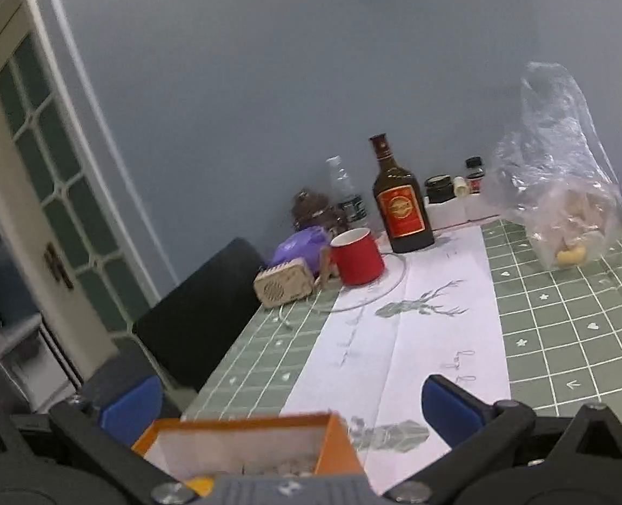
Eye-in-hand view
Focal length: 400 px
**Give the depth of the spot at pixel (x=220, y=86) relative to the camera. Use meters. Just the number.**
0.965

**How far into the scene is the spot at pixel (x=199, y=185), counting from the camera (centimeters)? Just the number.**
110.3

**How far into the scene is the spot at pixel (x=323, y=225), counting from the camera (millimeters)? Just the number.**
944

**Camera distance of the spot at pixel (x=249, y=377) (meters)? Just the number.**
0.603

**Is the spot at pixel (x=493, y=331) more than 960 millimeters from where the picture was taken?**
no

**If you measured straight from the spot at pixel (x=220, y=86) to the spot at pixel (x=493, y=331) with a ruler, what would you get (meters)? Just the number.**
0.855

